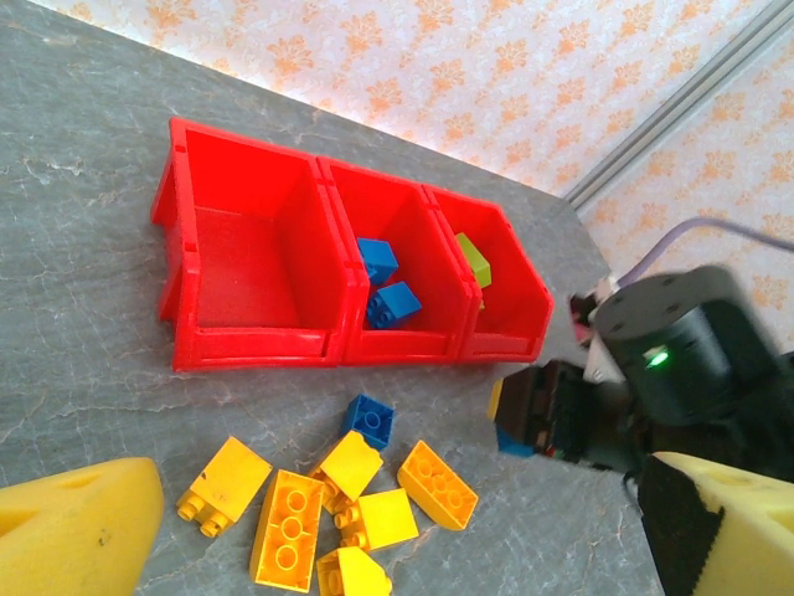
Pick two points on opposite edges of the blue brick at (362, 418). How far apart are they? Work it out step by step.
Real size ≈ 3.7 cm
Edge pixels: (346, 412), (391, 430)
Size in pixels = √((391 - 346)² + (430 - 412)²) = 48 px
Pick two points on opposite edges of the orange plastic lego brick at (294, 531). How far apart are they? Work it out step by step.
Real size ≈ 3.5 cm
Edge pixels: (258, 524), (317, 536)
Size in pixels = √((317 - 258)² + (536 - 524)²) = 60 px
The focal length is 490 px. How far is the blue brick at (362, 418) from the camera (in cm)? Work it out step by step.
Distance from the camera = focal length × real size / size in pixels = 490 × 3.7 / 48 = 37.8 cm
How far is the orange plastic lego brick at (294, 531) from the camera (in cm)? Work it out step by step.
Distance from the camera = focal length × real size / size in pixels = 490 × 3.5 / 60 = 28.6 cm
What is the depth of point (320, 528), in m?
0.317
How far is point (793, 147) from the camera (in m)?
0.705
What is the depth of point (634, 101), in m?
0.825
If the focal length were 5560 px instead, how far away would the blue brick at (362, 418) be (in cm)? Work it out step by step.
Distance from the camera = focal length × real size / size in pixels = 5560 × 3.7 / 48 = 428.6 cm
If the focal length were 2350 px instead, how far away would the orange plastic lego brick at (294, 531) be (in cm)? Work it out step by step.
Distance from the camera = focal length × real size / size in pixels = 2350 × 3.5 / 60 = 137.1 cm
